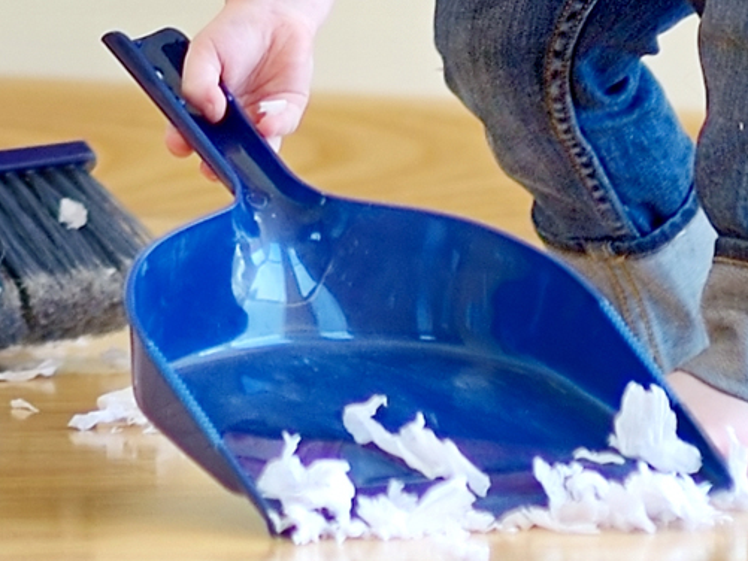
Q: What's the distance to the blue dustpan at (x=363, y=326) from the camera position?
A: About 116.1 cm from the camera.
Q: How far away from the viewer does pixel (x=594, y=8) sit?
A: About 140.0 cm.
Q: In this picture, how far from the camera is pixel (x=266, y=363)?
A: Approximately 112.9 cm.
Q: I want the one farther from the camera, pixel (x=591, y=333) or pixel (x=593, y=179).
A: Probably pixel (x=593, y=179).
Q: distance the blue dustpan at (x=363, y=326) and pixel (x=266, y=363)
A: Looks like 5.7 cm.
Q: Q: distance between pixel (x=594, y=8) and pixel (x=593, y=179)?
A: Roughly 10.3 cm.
